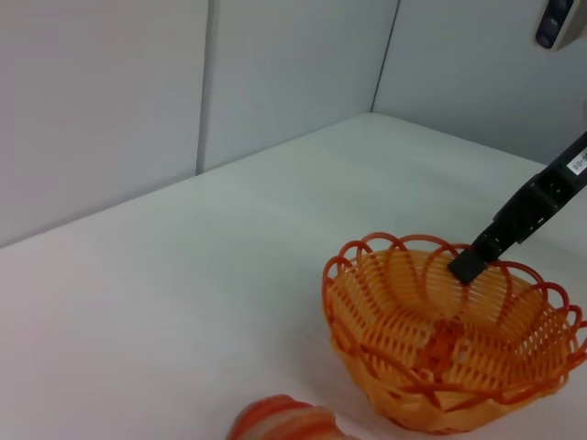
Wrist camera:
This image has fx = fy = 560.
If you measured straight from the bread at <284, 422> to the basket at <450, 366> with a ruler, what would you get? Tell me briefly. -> Roughly 0.131 m in a straight line.
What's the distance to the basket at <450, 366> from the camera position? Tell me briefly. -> Somewhere near 0.332 m.
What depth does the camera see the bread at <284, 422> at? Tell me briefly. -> Looks like 0.244 m.
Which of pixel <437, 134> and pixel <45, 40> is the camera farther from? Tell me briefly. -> Looks like pixel <437, 134>.
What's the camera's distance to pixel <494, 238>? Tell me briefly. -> Looks like 0.340 m.
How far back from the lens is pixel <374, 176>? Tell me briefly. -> Depth: 0.614 m.
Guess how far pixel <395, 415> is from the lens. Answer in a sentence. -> The depth is 0.286 m.
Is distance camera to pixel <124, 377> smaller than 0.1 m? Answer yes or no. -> no
